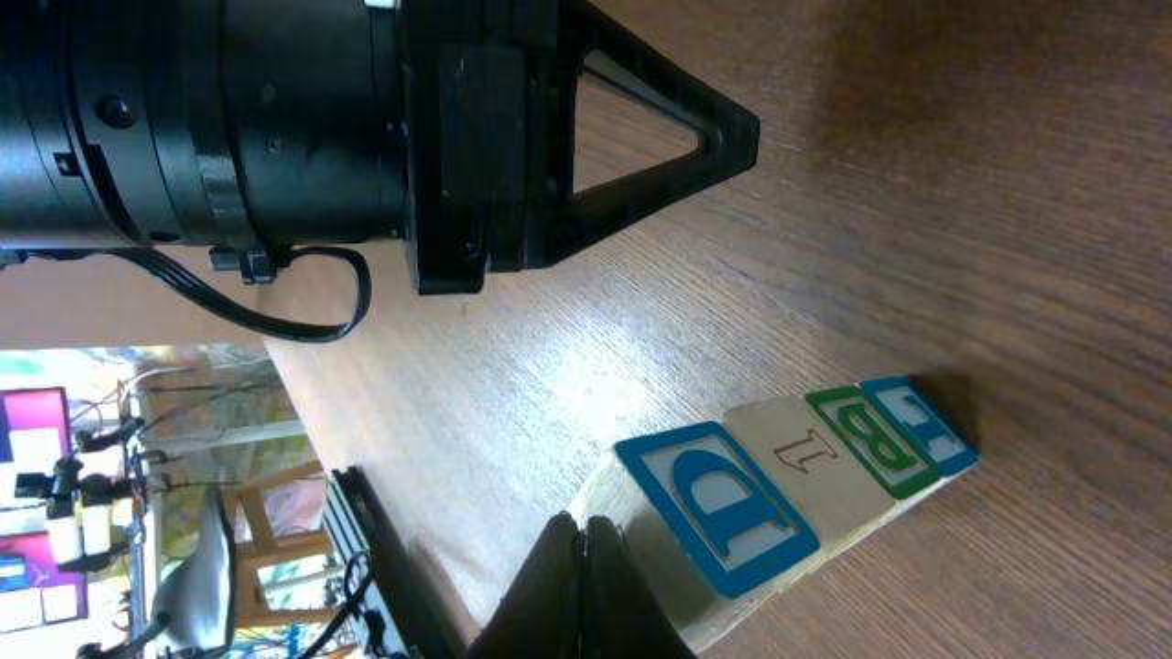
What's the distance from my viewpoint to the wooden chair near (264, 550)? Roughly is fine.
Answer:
Approx. 164 centimeters.
